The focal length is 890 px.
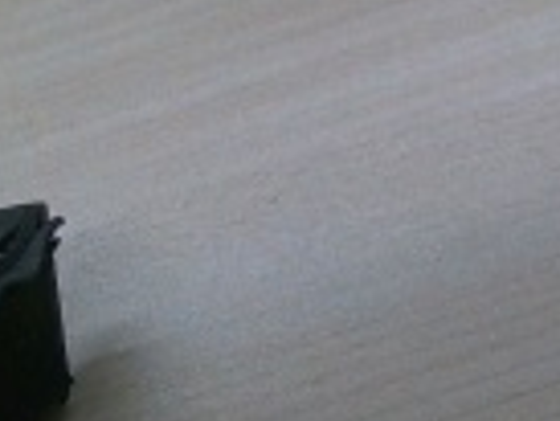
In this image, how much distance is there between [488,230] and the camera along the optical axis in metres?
0.109

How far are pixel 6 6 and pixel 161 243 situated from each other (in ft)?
0.150

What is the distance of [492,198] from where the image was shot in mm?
110

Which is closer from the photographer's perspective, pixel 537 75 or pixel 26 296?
pixel 26 296

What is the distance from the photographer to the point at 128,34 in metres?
0.127

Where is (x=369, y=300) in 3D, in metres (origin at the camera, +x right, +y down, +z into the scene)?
(0.011, 0.011, 0.106)

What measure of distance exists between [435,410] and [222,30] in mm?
61

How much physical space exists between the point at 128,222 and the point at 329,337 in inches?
1.16

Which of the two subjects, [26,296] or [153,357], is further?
[153,357]

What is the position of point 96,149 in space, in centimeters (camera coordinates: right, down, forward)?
(-2.4, -0.8, 11.9)

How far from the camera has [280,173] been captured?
0.115m

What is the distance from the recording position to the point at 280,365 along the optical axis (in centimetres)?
10.3

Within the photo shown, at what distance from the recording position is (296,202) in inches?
4.45

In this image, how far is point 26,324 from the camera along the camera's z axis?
0.085 m

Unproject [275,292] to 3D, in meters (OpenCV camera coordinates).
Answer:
(0.000, 0.010, 0.108)

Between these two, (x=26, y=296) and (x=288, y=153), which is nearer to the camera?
(x=26, y=296)

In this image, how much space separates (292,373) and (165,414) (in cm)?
1.5

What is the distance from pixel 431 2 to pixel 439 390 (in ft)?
0.184

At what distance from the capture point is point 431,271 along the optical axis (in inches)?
4.20

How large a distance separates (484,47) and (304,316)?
46mm

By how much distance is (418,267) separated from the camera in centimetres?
10.7
